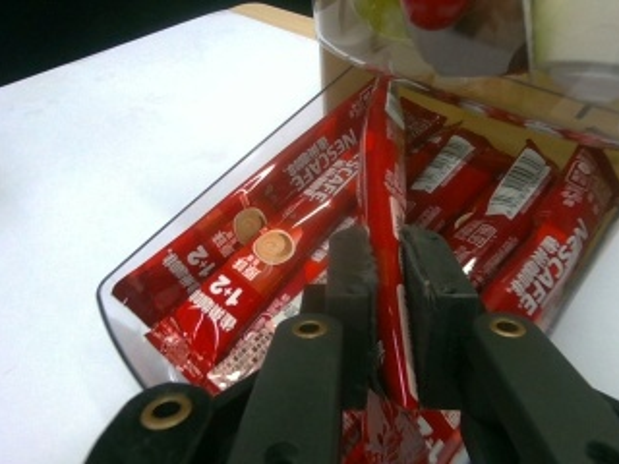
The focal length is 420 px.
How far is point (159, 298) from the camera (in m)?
0.147
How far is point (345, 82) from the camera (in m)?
0.183
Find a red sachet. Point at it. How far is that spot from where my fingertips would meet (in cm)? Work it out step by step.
Where the fingertips would meet: at (376, 256), depth ≈ 11.2 cm
Red sachet: at (525, 290), depth ≈ 12.3 cm
Forward = object depth - fingertip depth = 12.3 - 11.2 = 1.1 cm
Right of the fingertips ≈ 4.4 cm
Down from the fingertips ≈ 1.1 cm
Straight-line distance = sqrt(forward^2 + right^2 + down^2) = sqrt(1.1^2 + 4.4^2 + 1.1^2) = 4.7 cm
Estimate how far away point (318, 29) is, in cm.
16.0
